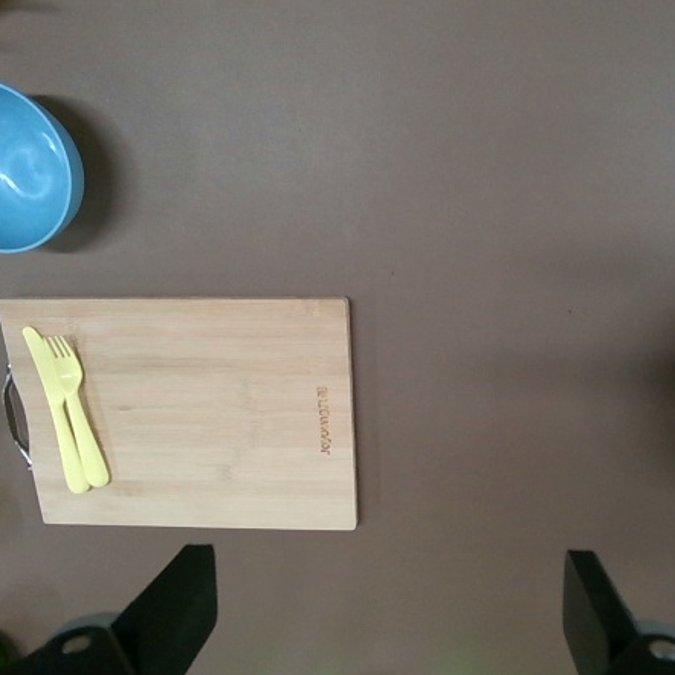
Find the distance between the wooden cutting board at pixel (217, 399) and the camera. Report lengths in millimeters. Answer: 570 millimeters
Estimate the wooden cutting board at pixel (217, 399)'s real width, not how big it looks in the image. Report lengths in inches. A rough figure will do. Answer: 13 inches
